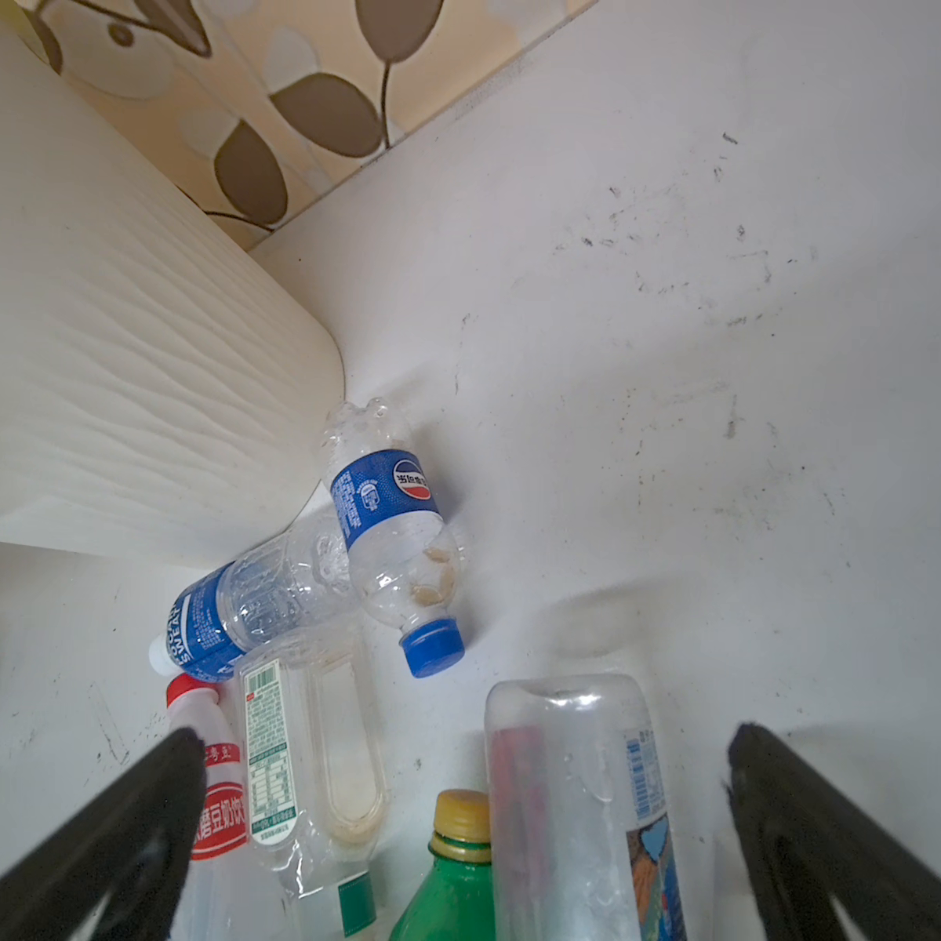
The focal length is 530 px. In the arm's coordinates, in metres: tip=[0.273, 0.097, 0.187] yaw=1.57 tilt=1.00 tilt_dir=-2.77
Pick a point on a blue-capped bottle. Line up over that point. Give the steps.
Blue-capped bottle: at (400, 546)
Going straight down, the gripper lands at: (636, 744)
Gap right in the image: about -0.111 m
Gap up in the image: about 0.085 m
Image right, in the arm's axes = (cos(yaw), sin(yaw)) = (cos(1.57), sin(1.57)) = (0.001, 1.000)
Image up, in the arm's axes = (-sin(yaw), cos(yaw)) = (-1.000, 0.001)
Move = gap right * image right + gap up * image up = -0.111 * (0.001, 1.000) + 0.085 * (-1.000, 0.001) = (-0.085, -0.111) m
New position = tip + move = (0.273, 0.097) + (-0.085, -0.111) = (0.188, -0.014) m
Distance to move = sqrt((-0.085)^2 + (-0.111)^2) = 0.140 m
Lined up before moving (within 0.02 m)? 0.140 >= 0.02, so no
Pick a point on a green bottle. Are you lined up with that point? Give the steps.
Green bottle: at (447, 910)
Going straight down, the gripper lands at: (636, 744)
Gap right in the image: about -0.087 m
Gap up in the image: about -0.059 m
Image right, in the arm's axes = (cos(yaw), sin(yaw)) = (cos(1.57), sin(1.57)) = (0.001, 1.000)
Image up, in the arm's axes = (-sin(yaw), cos(yaw)) = (-1.000, 0.001)
Move = gap right * image right + gap up * image up = -0.087 * (0.001, 1.000) + (-0.059) * (-1.000, 0.001) = (0.059, -0.087) m
New position = tip + move = (0.273, 0.097) + (0.059, -0.087) = (0.332, 0.010) m
Distance to move = sqrt(0.059^2 + (-0.087)^2) = 0.105 m
Lined up (within 0.02 m)? 0.105 >= 0.02, so no
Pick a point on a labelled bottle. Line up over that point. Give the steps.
Labelled bottle: at (285, 586)
Going straight down, the gripper lands at: (636, 744)
Gap right in the image: about -0.183 m
Gap up in the image: about 0.072 m
Image right, in the arm's axes = (cos(yaw), sin(yaw)) = (cos(1.57), sin(1.57)) = (0.001, 1.000)
Image up, in the arm's axes = (-sin(yaw), cos(yaw)) = (-1.000, 0.001)
Move = gap right * image right + gap up * image up = -0.183 * (0.001, 1.000) + 0.072 * (-1.000, 0.001) = (-0.072, -0.183) m
New position = tip + move = (0.273, 0.097) + (-0.072, -0.183) = (0.201, -0.086) m
Distance to move = sqrt((-0.072)^2 + (-0.183)^2) = 0.197 m
Lined up before moving (within 0.02 m)? 0.197 >= 0.02, so no
